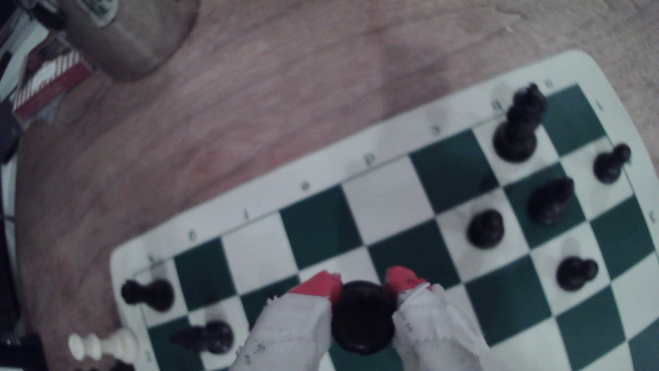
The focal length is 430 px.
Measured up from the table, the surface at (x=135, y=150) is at 0cm.
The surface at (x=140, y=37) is 4cm above the table.
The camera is 21cm above the table.
